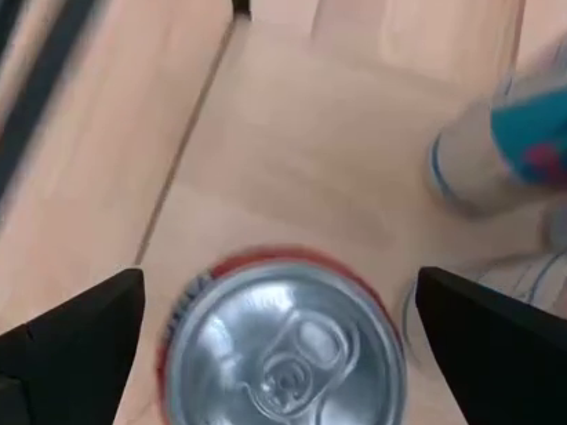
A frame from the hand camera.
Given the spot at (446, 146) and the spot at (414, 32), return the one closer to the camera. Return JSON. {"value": "spot at (446, 146)"}
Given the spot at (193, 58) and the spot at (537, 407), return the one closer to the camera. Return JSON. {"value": "spot at (537, 407)"}
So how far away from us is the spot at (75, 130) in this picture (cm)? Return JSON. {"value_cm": 26.8}
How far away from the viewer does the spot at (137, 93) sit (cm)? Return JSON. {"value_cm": 27.6}
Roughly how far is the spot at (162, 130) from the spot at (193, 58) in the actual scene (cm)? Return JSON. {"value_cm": 5.3}
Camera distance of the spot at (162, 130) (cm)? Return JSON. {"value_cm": 27.2}
